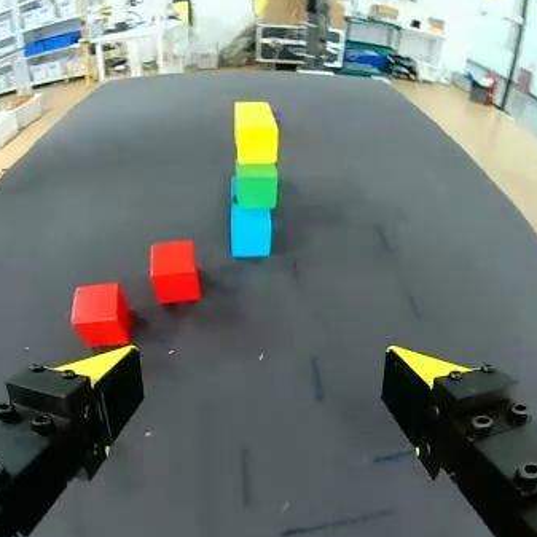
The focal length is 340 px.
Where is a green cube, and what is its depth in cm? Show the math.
Position in the image: (255, 180)
Edge pixels: (257, 164), (257, 207)
Span in the image = 207 - 164 = 43 px
Physical span ~ 3.2 cm
Distance from the camera = focal length * physical span / span in the image = 340 * 3.2 / 43 = 25.3 cm
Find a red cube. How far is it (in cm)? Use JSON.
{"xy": [174, 268], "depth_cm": 21.1}
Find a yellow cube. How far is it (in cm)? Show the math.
Position in the image: (255, 126)
Edge pixels: (235, 133), (278, 133)
Span in the image = 278 - 235 = 43 px
Physical span ~ 3.2 cm
Distance from the camera = focal length * physical span / span in the image = 340 * 3.2 / 43 = 25.3 cm
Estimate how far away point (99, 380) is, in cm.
7.6
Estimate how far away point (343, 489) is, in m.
0.135
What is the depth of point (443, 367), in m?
0.079
